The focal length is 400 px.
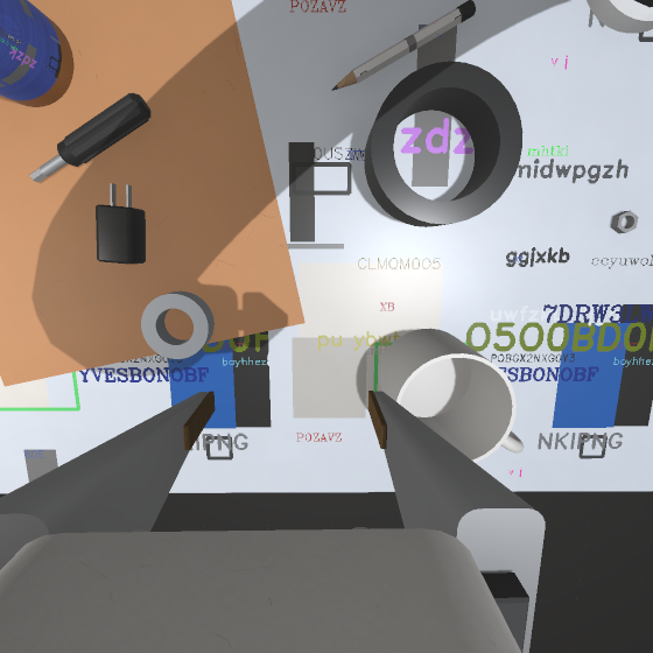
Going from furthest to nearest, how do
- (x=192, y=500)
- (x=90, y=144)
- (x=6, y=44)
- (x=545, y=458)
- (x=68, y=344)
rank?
(x=192, y=500) > (x=545, y=458) > (x=68, y=344) > (x=90, y=144) > (x=6, y=44)

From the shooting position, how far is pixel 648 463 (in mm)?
386

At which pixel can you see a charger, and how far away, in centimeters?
[120, 231], 31.1 centimeters

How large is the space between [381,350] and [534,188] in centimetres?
18.9

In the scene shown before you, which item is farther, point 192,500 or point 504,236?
point 192,500

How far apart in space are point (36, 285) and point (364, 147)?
0.307 m

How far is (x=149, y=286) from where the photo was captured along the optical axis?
34.7 centimetres

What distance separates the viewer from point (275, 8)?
305 millimetres

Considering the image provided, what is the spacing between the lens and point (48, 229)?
1.104ft

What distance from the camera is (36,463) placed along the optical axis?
381 millimetres

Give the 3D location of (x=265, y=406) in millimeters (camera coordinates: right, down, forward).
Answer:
(-57, 75, 371)

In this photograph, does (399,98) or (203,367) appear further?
(203,367)

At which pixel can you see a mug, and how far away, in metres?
(451, 391), 0.365 metres

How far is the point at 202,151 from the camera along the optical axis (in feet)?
1.066

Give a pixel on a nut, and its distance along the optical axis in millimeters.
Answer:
[629,225], 336 millimeters

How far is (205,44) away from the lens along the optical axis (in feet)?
1.015

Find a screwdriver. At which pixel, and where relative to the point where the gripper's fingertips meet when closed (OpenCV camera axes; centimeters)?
[97, 134], offset (-16.1, -17.8, 13.7)

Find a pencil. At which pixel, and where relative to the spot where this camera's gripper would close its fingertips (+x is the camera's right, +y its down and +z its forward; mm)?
(408, 44), offset (77, -246, 136)

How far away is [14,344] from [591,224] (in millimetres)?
521

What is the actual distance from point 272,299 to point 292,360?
0.059 m

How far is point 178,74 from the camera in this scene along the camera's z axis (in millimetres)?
313

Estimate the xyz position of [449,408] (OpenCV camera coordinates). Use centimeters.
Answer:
(11.5, 7.7, 36.9)
